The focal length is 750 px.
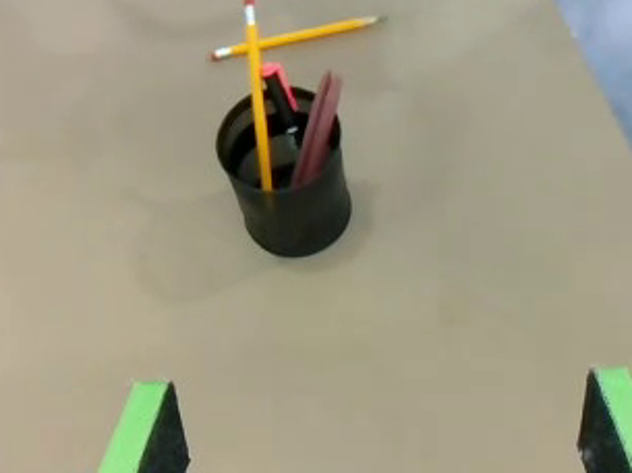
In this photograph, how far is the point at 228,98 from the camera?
24.69 inches

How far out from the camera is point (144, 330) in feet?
1.773

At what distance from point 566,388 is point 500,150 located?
0.195 meters

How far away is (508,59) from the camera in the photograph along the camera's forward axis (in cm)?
61.5

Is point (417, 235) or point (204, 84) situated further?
point (204, 84)

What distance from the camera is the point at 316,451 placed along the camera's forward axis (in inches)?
19.22

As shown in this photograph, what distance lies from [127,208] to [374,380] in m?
0.239

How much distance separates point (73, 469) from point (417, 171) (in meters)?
0.339

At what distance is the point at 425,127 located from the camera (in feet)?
1.945

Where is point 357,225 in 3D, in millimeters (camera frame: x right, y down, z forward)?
(31, -8, 560)

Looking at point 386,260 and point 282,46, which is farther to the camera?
point 282,46

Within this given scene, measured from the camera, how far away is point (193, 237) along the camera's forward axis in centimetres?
57.1

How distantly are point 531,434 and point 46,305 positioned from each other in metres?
0.368

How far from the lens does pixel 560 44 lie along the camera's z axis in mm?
616

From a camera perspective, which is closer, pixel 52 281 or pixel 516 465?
pixel 516 465

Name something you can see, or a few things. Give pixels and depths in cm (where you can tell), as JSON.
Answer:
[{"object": "holder", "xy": [284, 173]}, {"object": "loose pencil", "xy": [299, 36], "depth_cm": 64.4}]

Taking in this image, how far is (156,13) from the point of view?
0.683 m

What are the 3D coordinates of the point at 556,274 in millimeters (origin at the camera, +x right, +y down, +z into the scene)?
(172, 29, 523)
